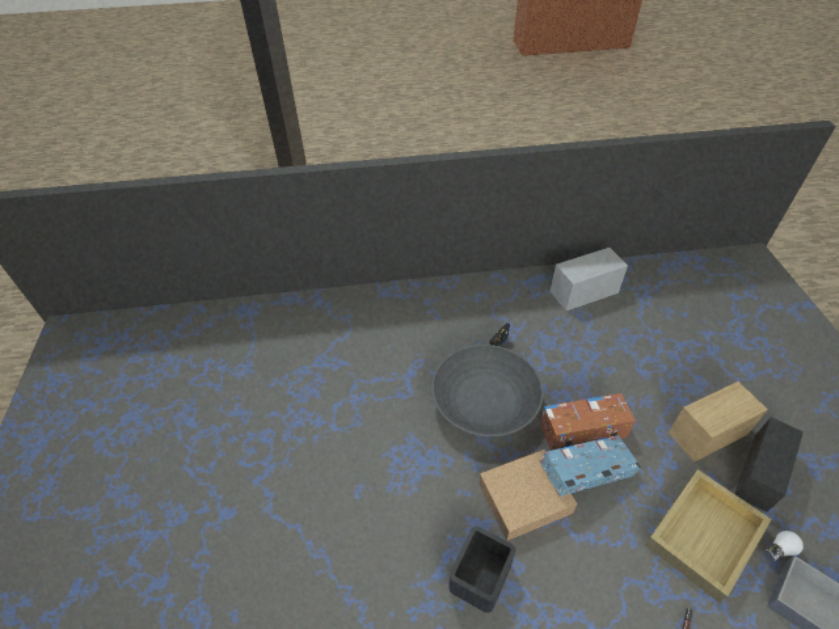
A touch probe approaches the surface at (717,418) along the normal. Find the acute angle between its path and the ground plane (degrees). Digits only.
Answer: 90
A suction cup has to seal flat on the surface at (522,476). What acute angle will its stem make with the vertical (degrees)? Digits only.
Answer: 0
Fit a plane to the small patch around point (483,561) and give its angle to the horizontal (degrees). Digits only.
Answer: 0
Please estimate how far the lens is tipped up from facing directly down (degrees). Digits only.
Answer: 42
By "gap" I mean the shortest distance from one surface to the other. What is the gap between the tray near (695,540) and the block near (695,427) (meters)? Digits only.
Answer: 0.03
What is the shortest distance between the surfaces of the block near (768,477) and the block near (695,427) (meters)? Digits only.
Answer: 0.01
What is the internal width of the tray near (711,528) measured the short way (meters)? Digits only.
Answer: 0.08
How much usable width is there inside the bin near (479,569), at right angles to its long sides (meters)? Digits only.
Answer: 0.05
